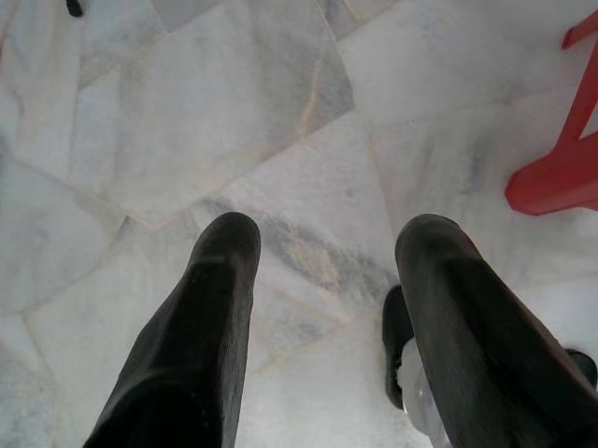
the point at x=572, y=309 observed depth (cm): 59.9
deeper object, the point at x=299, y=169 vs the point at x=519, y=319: point at x=299, y=169
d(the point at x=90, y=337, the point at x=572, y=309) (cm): 84.2
